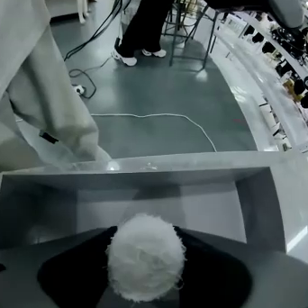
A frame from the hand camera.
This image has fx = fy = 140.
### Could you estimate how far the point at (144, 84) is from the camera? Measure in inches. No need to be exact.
48

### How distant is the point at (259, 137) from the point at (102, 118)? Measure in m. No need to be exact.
1.74

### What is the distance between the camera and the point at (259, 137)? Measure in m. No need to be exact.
1.43

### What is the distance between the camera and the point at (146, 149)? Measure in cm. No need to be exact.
99

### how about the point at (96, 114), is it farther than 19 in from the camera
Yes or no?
yes

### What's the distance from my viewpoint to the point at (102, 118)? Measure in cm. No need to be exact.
102

